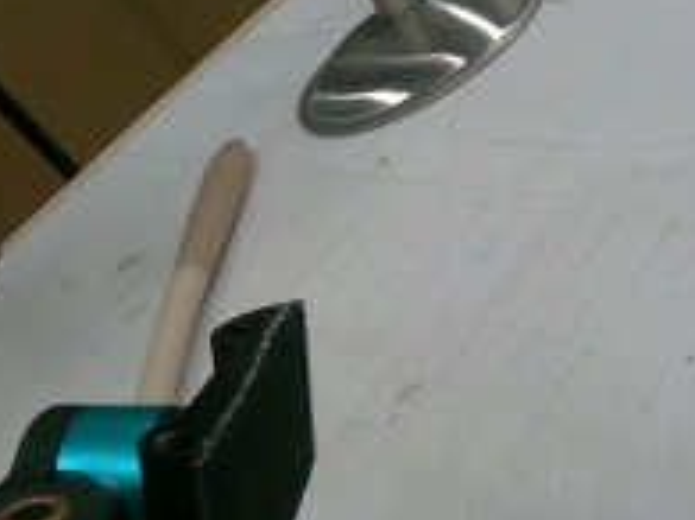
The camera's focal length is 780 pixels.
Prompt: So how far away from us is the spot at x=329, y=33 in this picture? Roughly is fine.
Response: The camera depth at the spot at x=329, y=33 is 21 inches.

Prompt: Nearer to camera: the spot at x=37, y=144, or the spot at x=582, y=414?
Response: Between the spot at x=37, y=144 and the spot at x=582, y=414, the one that comes first in depth is the spot at x=582, y=414.

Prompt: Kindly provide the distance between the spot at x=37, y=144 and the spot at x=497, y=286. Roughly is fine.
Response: A string stretched from the spot at x=37, y=144 to the spot at x=497, y=286 would measure 75 inches.

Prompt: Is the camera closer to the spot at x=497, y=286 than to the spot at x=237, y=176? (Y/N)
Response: Y

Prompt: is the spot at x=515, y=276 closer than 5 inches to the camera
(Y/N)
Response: N

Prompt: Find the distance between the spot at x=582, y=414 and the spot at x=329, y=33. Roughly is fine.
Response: The spot at x=582, y=414 and the spot at x=329, y=33 sit about 15 inches from each other.

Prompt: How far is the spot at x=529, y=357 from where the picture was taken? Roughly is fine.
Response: The depth of the spot at x=529, y=357 is 8 inches.

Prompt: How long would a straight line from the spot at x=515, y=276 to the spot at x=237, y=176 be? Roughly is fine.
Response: From the spot at x=515, y=276 to the spot at x=237, y=176 it is 8 inches.

